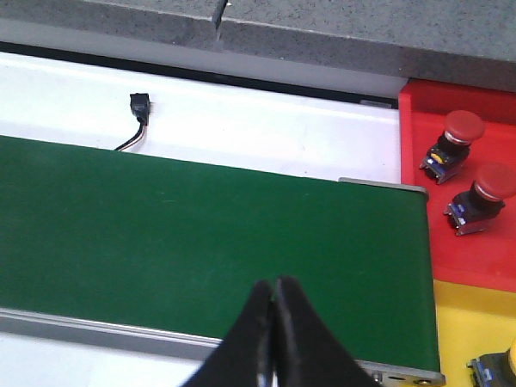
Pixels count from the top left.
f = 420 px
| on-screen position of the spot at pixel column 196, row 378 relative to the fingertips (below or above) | below |
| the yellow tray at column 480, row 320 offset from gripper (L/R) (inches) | right 7.0 |
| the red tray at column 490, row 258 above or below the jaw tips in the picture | above |
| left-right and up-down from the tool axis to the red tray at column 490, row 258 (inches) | right 8.0; down 5.1 |
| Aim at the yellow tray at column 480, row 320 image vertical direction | down |
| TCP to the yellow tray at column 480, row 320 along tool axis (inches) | 8.5 |
